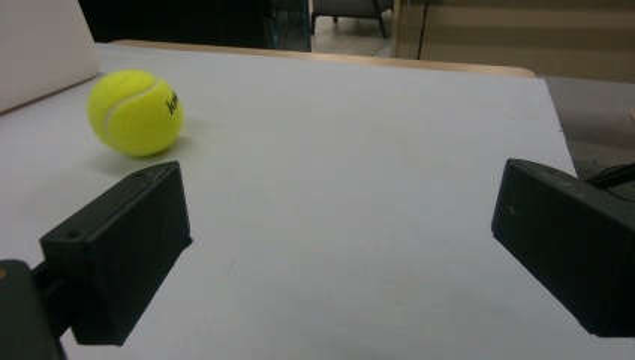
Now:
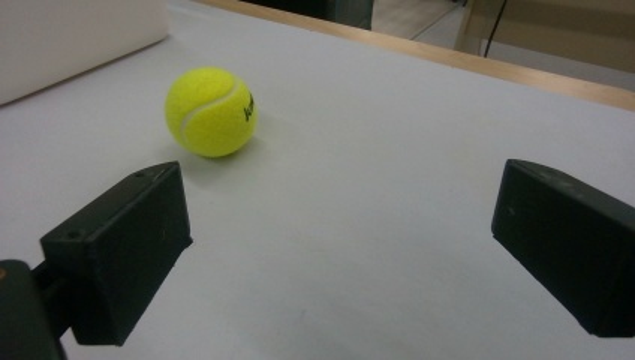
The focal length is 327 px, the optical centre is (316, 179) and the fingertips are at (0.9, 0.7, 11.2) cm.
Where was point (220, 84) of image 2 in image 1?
[140, 80]
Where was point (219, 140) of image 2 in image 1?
[144, 132]
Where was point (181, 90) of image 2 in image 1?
[101, 89]
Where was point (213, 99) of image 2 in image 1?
[133, 93]
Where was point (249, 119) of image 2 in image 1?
[173, 112]
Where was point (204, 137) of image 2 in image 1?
[129, 130]
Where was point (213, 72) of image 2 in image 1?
[132, 72]
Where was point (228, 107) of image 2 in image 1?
[149, 99]
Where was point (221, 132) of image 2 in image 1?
[146, 124]
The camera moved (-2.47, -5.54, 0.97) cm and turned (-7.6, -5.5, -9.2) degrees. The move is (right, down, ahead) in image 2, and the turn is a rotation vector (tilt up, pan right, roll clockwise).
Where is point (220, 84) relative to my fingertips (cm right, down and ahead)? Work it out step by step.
In image 1: (140, 80)
Lens distortion: small
Corrected for the turn = (140, 80) rotated by (7.6, 5.5, 9.2) degrees = (192, 11)
Parallax in y = 11 - 84 = -73 px
Pixels from centre = 11 - 179 = -168 px
Depth = (focal length · move down - pixels from centre · move ahead) / parallax = (327 · (-5.54) - (-168) · 0.97) / (-73) = (-1811.58 - (-162.96)) / (-73) = -1648.62 / (-73) = 22.6 cm
Right of the camera = (x - centre x) · depth / focal length = (220 - 316) · 22.6 / 327 = -6.6 cm
Down from the camera = (y - centre y) · depth / focal length = (84 - 179) · 22.6 / 327 = -6.6 cm
Offset = (right, down, depth) - fingertips = (-6.6, -6.6, 22.6) - (0.9, 0.7, 11.2) = (-7.5, -7.3, 11.4) cm
Between the fingers? no
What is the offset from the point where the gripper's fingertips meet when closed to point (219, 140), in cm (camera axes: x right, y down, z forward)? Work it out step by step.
In image 1: (144, 132)
Lens distortion: small
Corrected for the turn = (144, 132) rotated by (7.6, 5.5, 9.2) degrees = (190, 65)
Parallax in y = 65 - 140 = -75 px
Pixels from centre = 65 - 179 = -114 px
Depth = (focal length · move down - pixels from centre · move ahead) / parallax = (327 · (-5.54) - (-114) · 0.97) / (-75) = (-1811.58 - (-110.58)) / (-75) = -1701 / (-75) = 22.7 cm
Right of the camera = (x - centre x) · depth / focal length = (219 - 316) · 22.7 / 327 = -6.7 cm
Down from the camera = (y - centre y) · depth / focal length = (140 - 179) · 22.7 / 327 = -2.7 cm
Offset = (right, down, depth) - fingertips = (-6.7, -2.7, 22.7) - (0.9, 0.7, 11.2) = (-7.6, -3.4, 11.5) cm
Between the fingers? no
